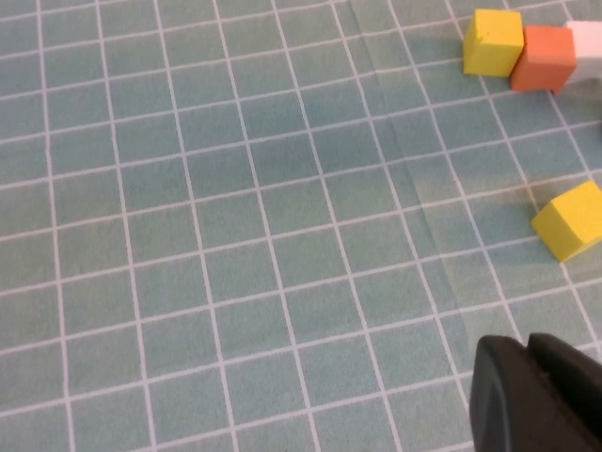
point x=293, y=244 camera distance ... 40.0 centimetres
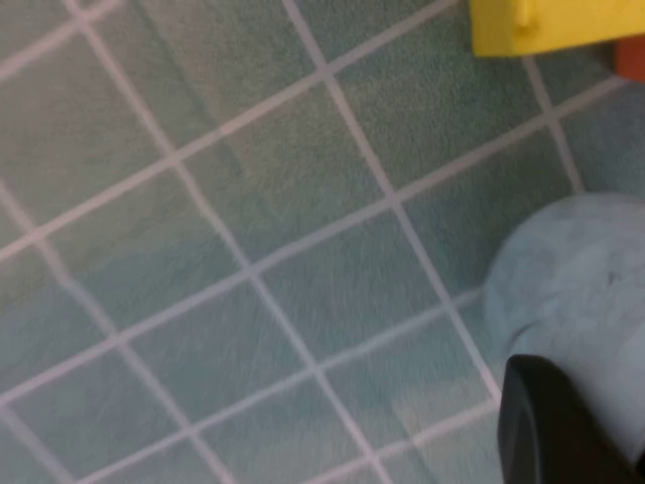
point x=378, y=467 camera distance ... 21.1 centimetres
